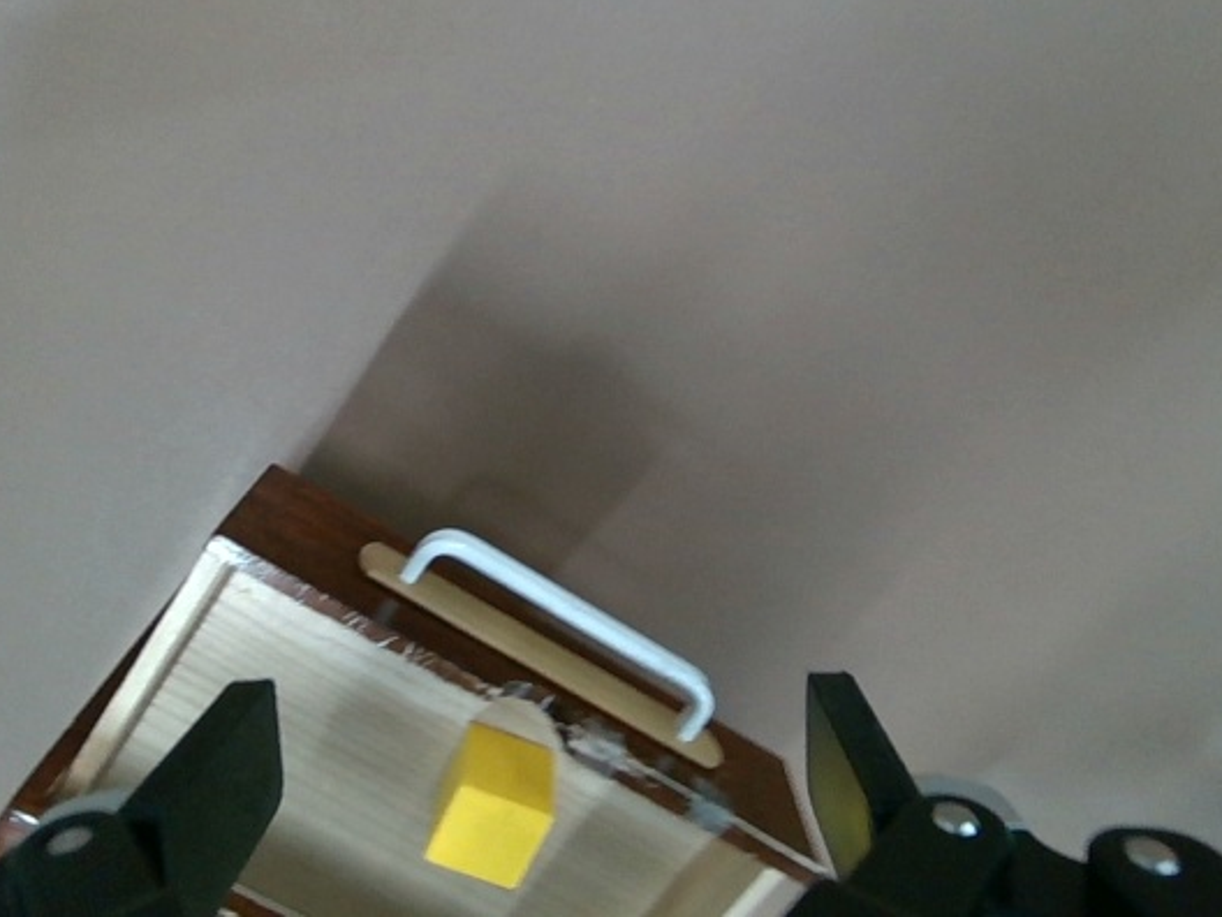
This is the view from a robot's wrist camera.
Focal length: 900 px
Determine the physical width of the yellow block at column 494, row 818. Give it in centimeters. Just about 5.4 centimeters.
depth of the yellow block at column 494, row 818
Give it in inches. About 16.9 inches.
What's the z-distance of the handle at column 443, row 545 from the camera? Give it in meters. That's 0.407 meters.
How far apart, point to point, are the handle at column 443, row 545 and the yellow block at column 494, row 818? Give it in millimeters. Close to 140 millimeters.
